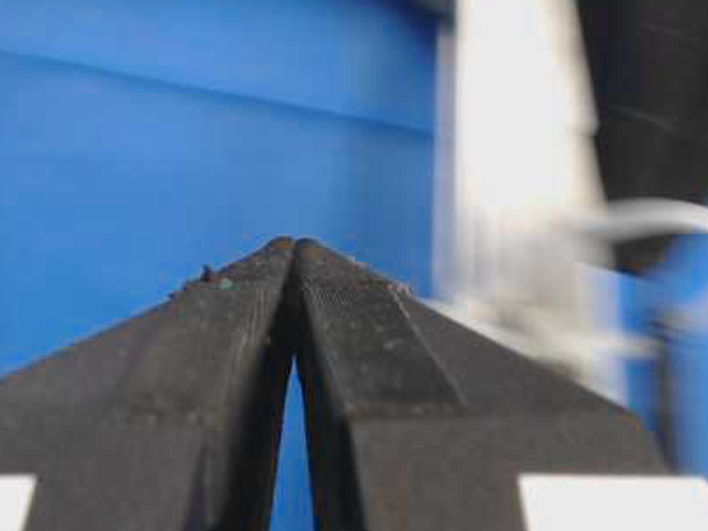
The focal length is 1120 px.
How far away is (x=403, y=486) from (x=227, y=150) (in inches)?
8.89

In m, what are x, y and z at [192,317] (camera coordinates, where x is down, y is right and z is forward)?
(0.005, -0.015, 0.106)

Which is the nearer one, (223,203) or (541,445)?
(541,445)

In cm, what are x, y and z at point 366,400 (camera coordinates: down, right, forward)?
(1.0, 0.1, 8.2)

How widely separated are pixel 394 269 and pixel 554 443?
0.202 metres

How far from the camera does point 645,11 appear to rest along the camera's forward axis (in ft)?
0.608

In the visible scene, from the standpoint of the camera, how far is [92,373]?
86 millimetres

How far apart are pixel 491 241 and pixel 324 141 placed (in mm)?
67

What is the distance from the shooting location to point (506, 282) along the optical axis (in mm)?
241

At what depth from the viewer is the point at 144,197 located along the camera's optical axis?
27.4cm

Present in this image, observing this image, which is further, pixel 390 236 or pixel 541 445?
pixel 390 236

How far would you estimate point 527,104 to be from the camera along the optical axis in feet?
0.883

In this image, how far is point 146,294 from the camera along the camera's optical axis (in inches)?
10.17

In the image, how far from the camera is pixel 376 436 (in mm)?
74

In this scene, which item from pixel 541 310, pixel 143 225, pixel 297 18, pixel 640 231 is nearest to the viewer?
pixel 640 231

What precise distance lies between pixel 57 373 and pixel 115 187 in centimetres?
19.5

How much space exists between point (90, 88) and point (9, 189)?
39 millimetres

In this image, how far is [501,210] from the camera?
9.88 inches

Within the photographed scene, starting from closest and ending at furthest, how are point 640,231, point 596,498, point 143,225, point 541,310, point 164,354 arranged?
point 596,498, point 164,354, point 640,231, point 541,310, point 143,225

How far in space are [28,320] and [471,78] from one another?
0.395 ft

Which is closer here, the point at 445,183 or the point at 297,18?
the point at 445,183

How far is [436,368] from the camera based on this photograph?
9.1 centimetres

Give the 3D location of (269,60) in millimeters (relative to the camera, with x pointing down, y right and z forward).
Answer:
(-57, -23, 309)
